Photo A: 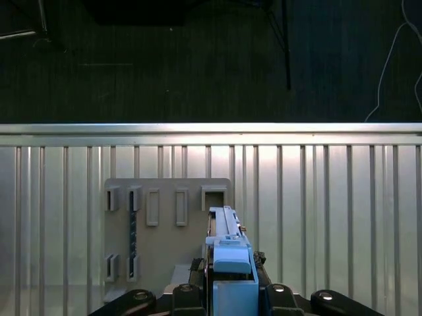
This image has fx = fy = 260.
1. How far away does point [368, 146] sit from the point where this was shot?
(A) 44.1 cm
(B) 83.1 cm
(A)
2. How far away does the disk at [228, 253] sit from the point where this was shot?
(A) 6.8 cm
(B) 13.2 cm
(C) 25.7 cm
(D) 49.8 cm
(B)
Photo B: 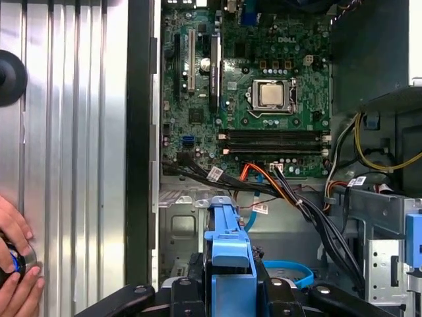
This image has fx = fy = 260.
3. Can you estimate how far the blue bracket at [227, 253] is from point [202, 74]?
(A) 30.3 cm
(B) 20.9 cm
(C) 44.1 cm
(A)
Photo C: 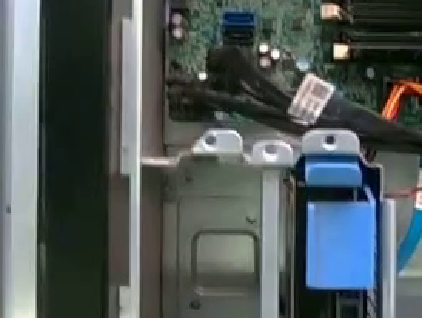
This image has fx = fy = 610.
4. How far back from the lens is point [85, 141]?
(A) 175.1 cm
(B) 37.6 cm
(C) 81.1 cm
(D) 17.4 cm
(D)
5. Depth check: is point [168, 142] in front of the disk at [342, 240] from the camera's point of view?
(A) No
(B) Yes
(A)
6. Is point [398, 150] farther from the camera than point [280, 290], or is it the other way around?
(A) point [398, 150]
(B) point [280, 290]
(A)
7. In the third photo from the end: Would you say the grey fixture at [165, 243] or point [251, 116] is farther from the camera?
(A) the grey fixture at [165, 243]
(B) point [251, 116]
(B)
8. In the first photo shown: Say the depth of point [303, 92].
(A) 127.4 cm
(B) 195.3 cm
(A)
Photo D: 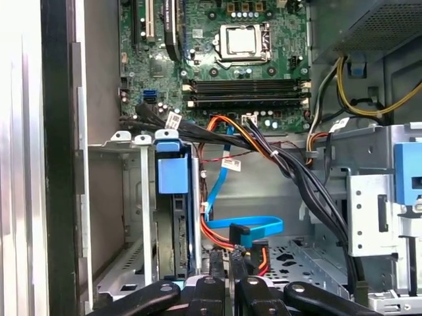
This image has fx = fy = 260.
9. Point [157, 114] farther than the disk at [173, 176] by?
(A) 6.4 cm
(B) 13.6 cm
(B)
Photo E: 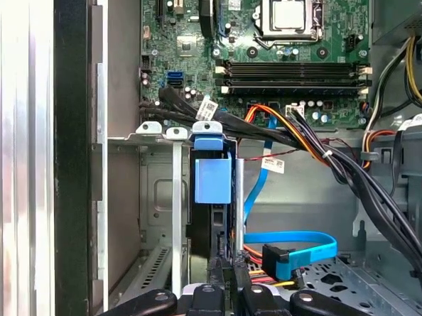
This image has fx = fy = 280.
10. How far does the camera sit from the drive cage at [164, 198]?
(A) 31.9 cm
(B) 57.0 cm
(A)
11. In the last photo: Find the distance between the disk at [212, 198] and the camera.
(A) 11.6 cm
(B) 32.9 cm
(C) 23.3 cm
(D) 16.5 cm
(D)
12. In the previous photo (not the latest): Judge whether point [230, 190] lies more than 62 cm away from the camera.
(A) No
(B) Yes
(A)
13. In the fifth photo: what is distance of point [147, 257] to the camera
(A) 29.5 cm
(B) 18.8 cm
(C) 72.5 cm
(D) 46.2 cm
(A)
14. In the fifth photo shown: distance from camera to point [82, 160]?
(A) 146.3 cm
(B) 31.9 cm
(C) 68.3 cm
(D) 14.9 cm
(D)
